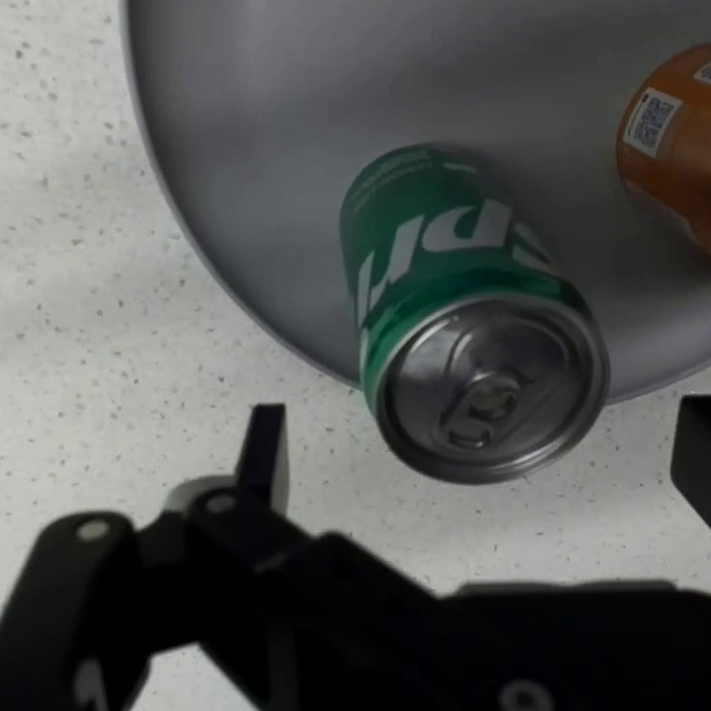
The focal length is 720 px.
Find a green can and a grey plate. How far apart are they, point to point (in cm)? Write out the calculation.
Green can: pixel (482, 371), depth ≈ 15.4 cm
Grey plate: pixel (284, 85), depth ≈ 22.4 cm
Offset across the image ≈ 9.9 cm
Depth offset = 22.4 − 15.4 = 7.0 cm
Distance = √(offset across the image² + depth offset²) = √(9.9² + 7.0²) = 12.1 cm
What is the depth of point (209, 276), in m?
0.259
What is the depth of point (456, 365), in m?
0.154
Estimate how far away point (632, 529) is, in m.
0.342
